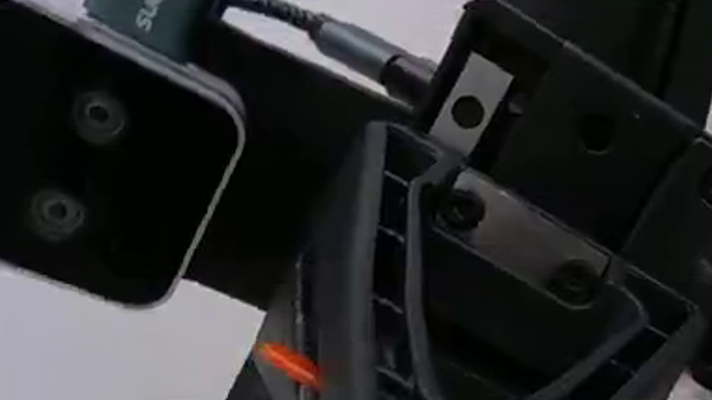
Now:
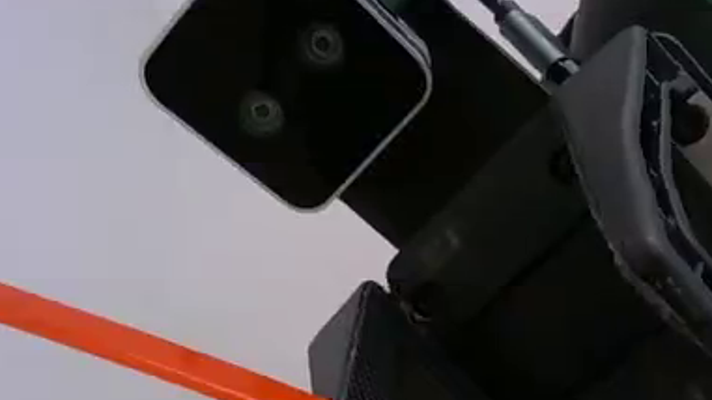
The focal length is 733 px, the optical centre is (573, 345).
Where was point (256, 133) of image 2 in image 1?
moved
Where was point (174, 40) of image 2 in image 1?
moved
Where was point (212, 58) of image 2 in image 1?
moved
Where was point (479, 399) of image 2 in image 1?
moved
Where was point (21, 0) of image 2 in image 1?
out of view
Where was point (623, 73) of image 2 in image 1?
moved
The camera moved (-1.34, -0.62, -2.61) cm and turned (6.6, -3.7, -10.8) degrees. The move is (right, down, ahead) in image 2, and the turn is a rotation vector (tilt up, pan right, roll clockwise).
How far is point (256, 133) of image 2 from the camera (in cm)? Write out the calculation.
Match in image 1: it moved, so can't triangulate
Depth by eye ≈ 14.7 cm
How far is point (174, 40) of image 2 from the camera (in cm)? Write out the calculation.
Match in image 1: it moved, so can't triangulate
Depth by eye ≈ 13.6 cm
